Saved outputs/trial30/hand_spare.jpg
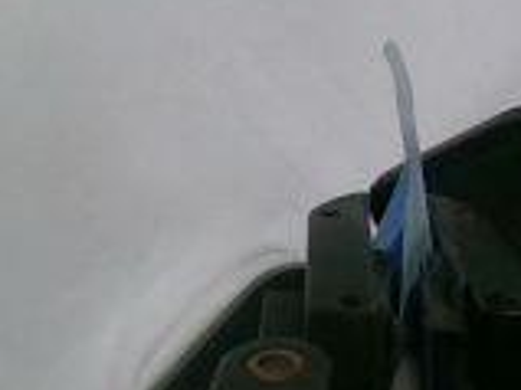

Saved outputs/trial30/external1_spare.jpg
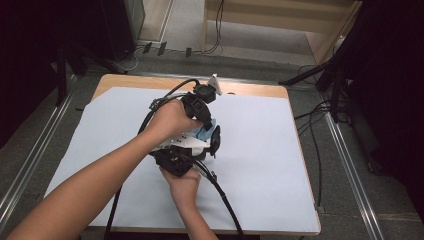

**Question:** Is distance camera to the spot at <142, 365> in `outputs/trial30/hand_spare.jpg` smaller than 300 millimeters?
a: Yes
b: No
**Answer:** a

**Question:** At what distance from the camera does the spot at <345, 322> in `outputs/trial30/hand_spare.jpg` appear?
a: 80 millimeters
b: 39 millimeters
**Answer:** a

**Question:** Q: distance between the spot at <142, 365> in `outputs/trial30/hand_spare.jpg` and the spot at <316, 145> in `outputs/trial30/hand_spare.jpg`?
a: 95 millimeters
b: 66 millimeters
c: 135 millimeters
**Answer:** a

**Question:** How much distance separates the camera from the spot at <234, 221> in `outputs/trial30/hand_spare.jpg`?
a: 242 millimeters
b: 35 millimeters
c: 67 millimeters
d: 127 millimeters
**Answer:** a

